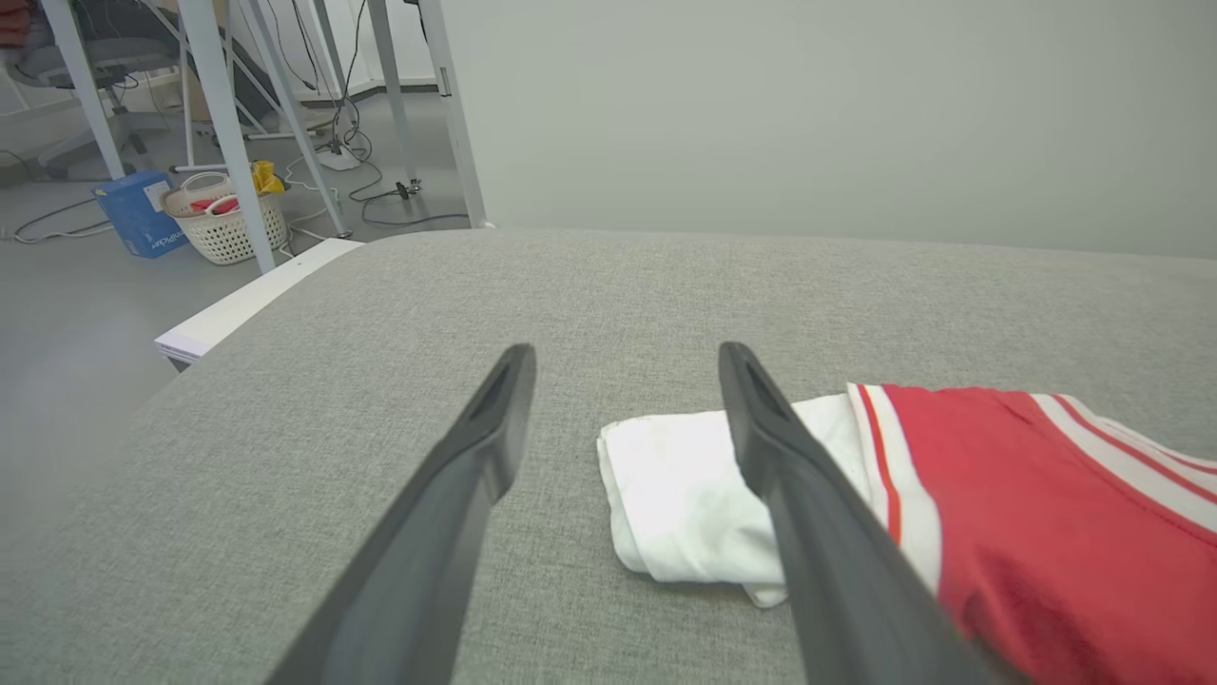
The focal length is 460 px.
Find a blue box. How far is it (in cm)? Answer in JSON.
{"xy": [128, 196], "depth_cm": 113.8}
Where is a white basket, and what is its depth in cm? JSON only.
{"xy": [217, 234], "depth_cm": 112.3}
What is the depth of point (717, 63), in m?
0.507
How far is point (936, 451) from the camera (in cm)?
17.4
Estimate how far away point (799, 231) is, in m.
0.601
